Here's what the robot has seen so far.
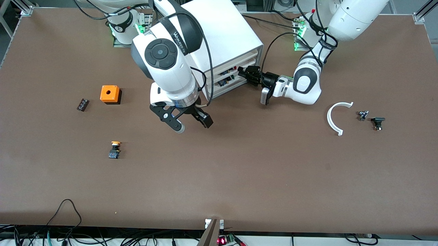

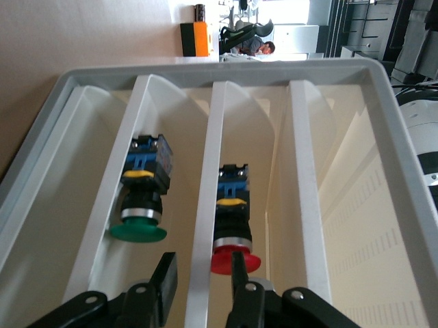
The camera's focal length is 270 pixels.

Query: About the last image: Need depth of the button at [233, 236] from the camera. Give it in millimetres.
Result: 177 mm
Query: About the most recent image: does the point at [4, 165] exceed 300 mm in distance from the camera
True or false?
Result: false
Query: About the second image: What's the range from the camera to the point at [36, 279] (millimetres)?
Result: 188 mm
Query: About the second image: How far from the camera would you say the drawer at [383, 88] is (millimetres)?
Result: 206 mm
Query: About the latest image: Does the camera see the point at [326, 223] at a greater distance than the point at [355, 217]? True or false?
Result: true
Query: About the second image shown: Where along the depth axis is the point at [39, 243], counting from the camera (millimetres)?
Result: 194 mm
